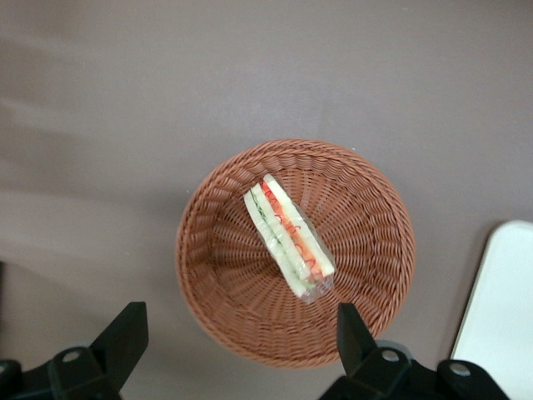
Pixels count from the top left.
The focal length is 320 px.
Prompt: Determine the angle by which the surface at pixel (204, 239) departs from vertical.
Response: about 28 degrees

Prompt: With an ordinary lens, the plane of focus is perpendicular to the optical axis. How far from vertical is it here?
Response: about 82 degrees

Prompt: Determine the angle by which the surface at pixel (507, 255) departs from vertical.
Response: about 90 degrees

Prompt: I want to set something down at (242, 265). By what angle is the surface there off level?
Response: about 3 degrees

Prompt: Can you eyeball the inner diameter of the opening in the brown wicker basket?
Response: about 27.2 centimeters

